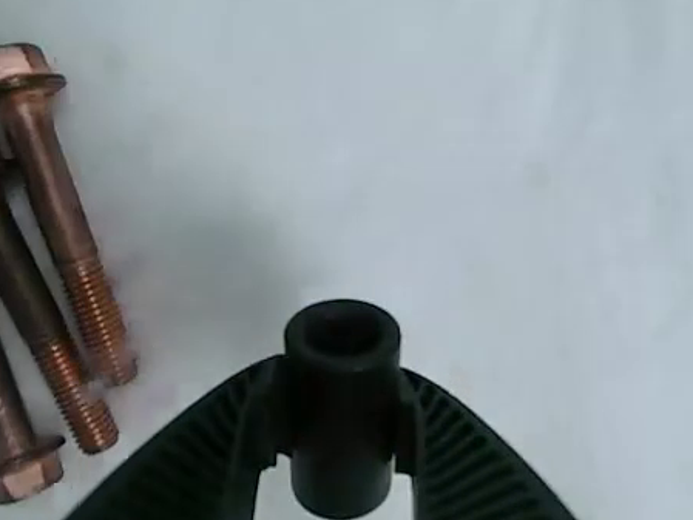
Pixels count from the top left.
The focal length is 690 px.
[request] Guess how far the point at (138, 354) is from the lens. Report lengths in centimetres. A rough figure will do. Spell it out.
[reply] Seventeen centimetres
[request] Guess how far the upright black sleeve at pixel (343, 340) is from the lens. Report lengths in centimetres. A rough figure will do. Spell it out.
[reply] Thirteen centimetres
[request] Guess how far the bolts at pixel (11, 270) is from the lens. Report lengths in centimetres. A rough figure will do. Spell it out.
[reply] Fifteen centimetres
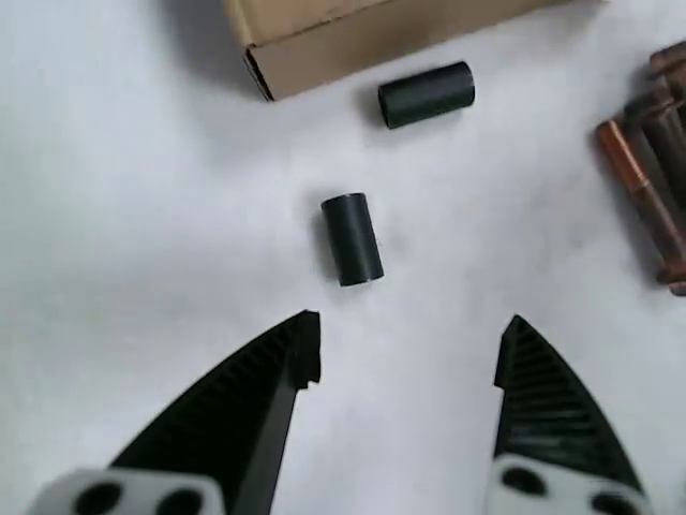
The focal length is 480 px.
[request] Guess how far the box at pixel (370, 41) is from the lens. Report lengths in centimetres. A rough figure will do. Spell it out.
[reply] Eighteen centimetres
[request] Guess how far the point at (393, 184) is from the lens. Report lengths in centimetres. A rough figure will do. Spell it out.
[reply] Twenty centimetres
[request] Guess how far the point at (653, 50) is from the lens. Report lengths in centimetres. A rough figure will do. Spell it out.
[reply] Twenty centimetres
